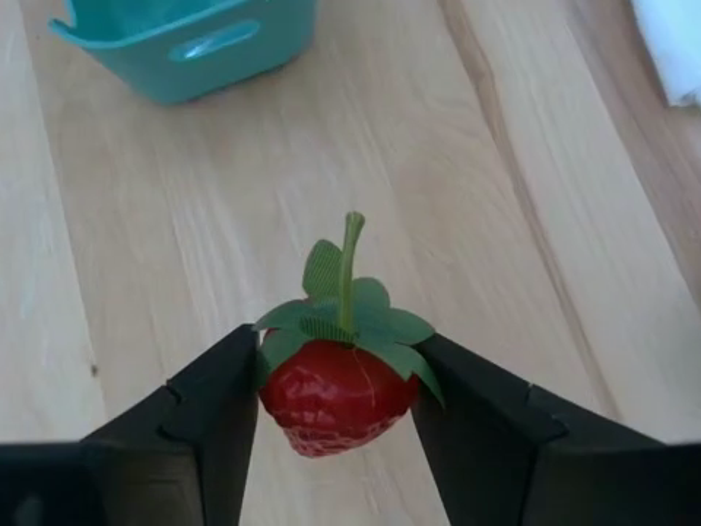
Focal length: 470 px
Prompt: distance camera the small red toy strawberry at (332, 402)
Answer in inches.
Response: 3.1 inches

